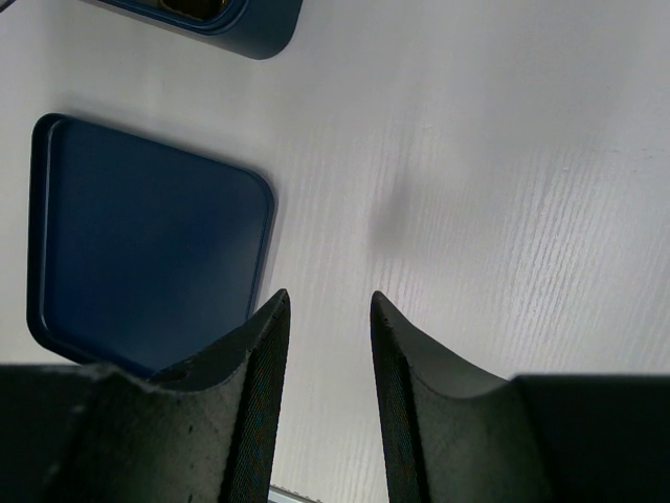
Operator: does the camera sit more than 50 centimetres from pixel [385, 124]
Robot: No.
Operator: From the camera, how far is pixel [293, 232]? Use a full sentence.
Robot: The camera is separated from pixel [293, 232] by 25.3 centimetres.
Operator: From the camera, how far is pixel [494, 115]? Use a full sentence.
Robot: Pixel [494, 115] appears at a camera distance of 20.8 centimetres.
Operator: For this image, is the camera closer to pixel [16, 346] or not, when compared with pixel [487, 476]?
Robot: No.
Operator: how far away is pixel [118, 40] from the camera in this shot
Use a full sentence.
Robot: From the lens, pixel [118, 40] is about 25.9 centimetres away.
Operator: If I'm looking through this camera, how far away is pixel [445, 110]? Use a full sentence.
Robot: From the viewpoint of this photo, pixel [445, 110] is 21.4 centimetres away.
